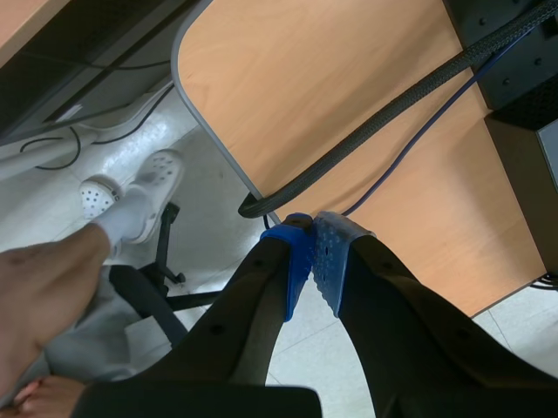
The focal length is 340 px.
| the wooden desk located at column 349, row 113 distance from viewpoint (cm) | 34.1 |
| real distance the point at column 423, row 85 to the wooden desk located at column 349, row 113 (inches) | 2.8 |
